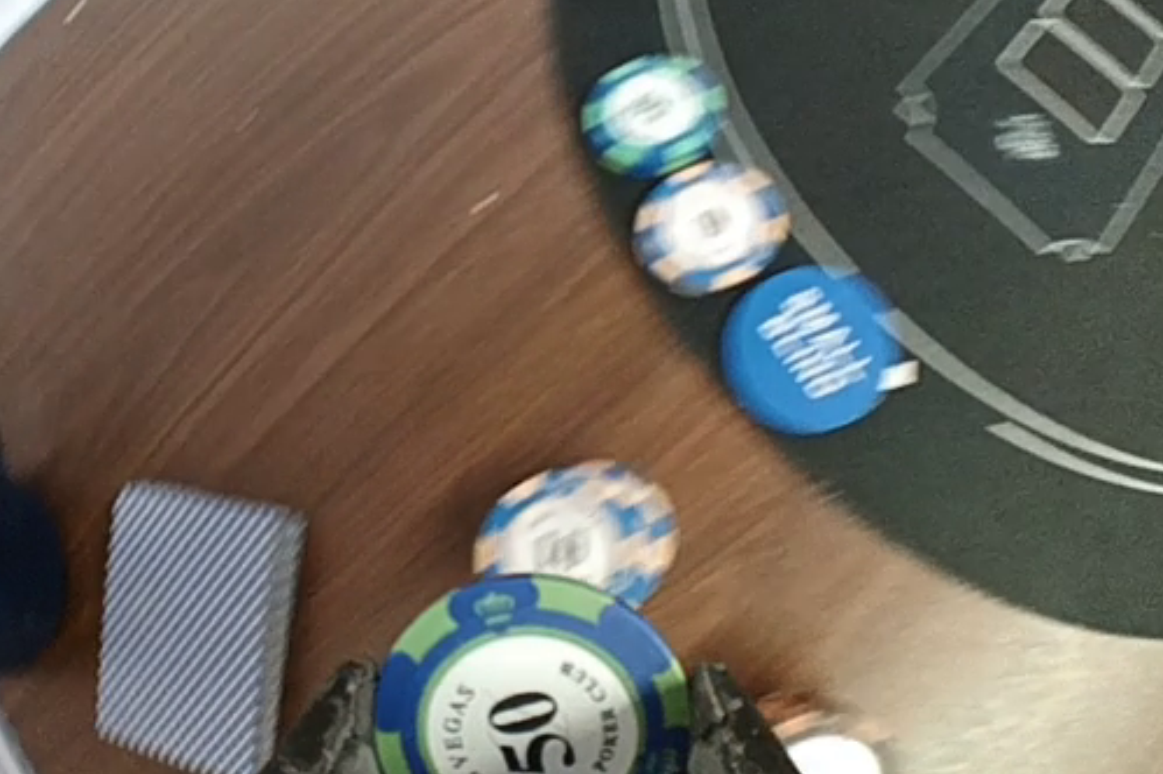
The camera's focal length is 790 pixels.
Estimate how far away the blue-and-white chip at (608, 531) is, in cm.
20.2
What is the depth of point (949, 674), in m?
0.183
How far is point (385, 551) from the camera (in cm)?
22.8
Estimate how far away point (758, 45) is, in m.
0.255
